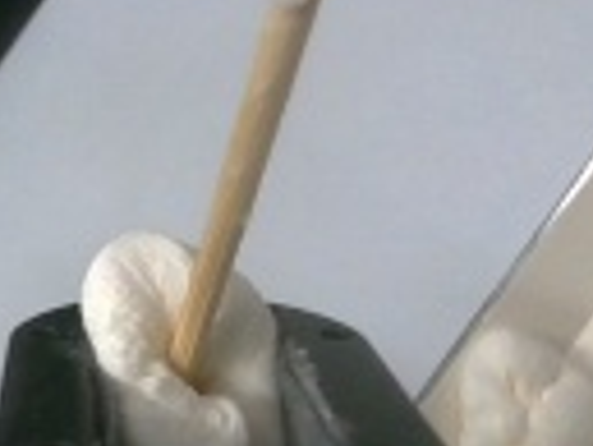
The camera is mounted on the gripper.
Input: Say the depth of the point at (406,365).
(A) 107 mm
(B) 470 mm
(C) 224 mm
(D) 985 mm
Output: C
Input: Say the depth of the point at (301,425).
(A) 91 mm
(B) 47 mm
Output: A
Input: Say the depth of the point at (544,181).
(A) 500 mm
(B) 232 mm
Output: B
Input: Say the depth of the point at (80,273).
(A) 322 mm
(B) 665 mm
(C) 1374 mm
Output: A
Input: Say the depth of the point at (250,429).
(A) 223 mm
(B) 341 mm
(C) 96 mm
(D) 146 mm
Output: C
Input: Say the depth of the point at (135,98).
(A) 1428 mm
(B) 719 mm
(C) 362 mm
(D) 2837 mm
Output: C
